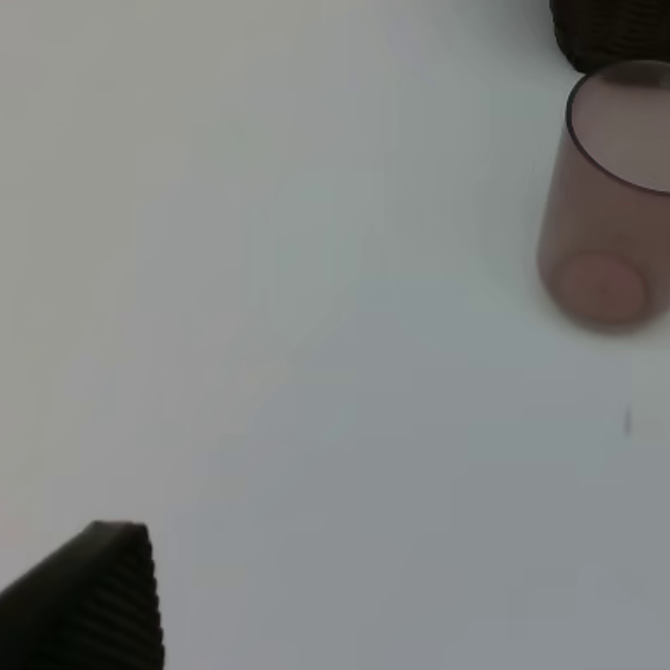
**Question:** Looking at the image, how far left or right of the fingertips is the mauve cup?
A: 2.7 in right
B: 2.7 in left
**Answer:** A

**Question:** In the direction the fingers point, how far is the mauve cup ahead of the jaws?
A: 11.5 in
B: 18.0 in
**Answer:** A

